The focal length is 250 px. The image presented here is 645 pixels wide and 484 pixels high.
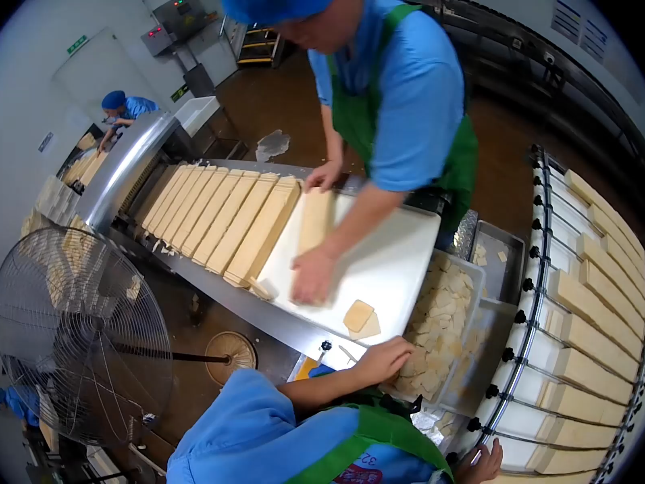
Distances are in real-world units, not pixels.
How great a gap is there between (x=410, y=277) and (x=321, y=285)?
0.23m

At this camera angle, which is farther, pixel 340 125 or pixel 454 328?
pixel 454 328

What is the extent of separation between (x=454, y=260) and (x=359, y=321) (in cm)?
69.1

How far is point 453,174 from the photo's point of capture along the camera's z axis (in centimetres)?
58.7

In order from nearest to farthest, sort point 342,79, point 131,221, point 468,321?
point 342,79 < point 468,321 < point 131,221

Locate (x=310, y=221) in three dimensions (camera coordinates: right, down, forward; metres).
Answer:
(-0.034, -0.057, 0.678)

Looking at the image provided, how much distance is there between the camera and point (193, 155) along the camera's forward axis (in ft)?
4.26

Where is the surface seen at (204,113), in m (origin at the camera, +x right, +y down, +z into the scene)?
(-0.948, -1.077, 1.674)

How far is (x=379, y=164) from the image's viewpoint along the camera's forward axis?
0.43 m

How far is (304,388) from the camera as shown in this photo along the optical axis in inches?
15.02

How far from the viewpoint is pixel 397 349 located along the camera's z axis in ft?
1.38

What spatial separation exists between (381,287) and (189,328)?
1.63 meters

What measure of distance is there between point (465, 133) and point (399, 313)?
0.51 meters

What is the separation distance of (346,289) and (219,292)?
0.40 meters

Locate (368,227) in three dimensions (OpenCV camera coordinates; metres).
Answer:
(0.094, -0.029, 0.497)

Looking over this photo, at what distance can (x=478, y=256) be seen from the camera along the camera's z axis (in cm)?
141.8

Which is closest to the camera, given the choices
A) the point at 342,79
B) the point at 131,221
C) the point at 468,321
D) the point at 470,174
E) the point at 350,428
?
the point at 350,428

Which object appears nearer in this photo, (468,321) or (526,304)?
(526,304)

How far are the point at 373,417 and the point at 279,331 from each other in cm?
41.8

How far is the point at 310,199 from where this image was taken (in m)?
0.72

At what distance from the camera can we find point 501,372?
1.457ft

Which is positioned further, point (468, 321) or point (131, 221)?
point (131, 221)

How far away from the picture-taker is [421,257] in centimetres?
62.5
